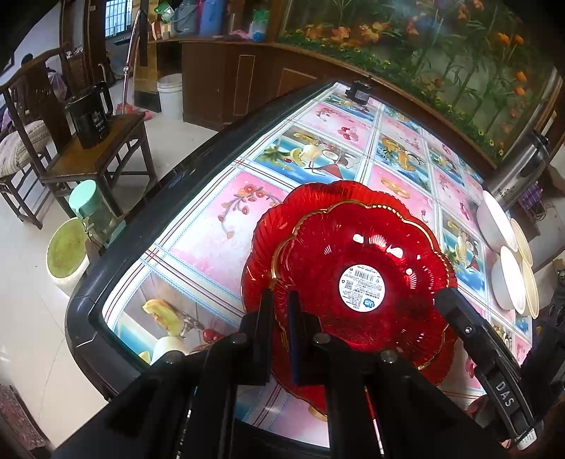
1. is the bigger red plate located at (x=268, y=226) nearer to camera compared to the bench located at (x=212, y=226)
Yes.
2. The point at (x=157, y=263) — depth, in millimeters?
149 mm.
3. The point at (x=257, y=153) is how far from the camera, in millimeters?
239 mm.
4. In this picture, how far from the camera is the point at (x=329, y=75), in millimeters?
976 mm.
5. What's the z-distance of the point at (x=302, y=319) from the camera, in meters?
0.09 m.
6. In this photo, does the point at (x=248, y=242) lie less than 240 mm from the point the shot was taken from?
Yes.
